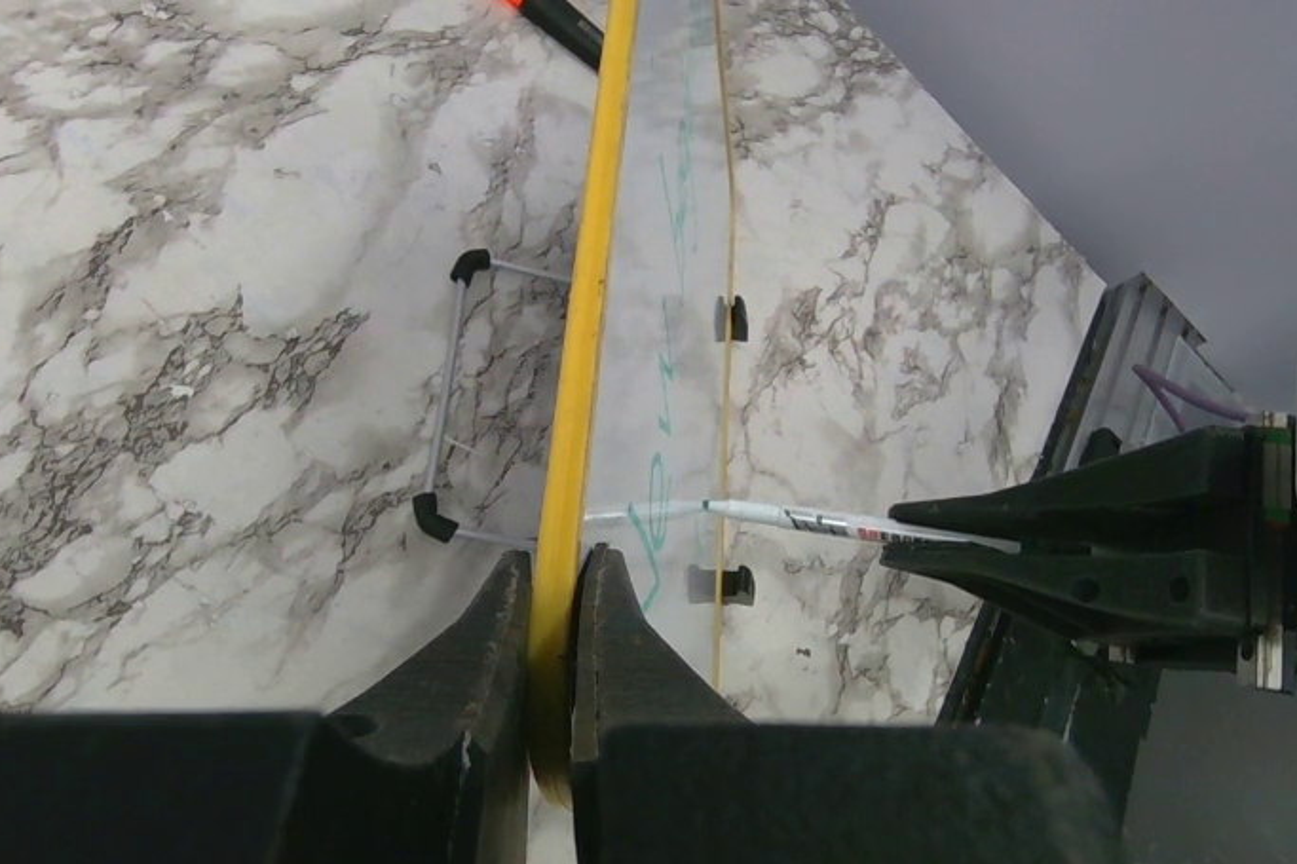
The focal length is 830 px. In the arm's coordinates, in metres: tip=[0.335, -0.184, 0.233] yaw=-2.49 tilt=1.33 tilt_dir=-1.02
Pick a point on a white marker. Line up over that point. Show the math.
White marker: pixel (874, 530)
Where the gripper would land: (357, 722)
Offset right in the image: about 0.176 m
Offset up in the image: about 0.069 m
Image right, in the arm's axes = (cos(yaw), sin(yaw)) = (cos(-2.49), sin(-2.49)) = (-0.795, -0.606)
Image up, in the arm's axes = (-sin(yaw), cos(yaw)) = (0.606, -0.795)
Move = offset right * image right + offset up * image up = 0.176 * (-0.795, -0.606) + 0.069 * (0.606, -0.795) = (-0.098, -0.162) m
Target = tip + move = (0.335, -0.184) + (-0.098, -0.162) = (0.237, -0.346) m
Length of the move = sqrt((-0.098)^2 + (-0.162)^2) = 0.189 m
Lined up already (within 0.02 m)? 0.189 >= 0.02, so no
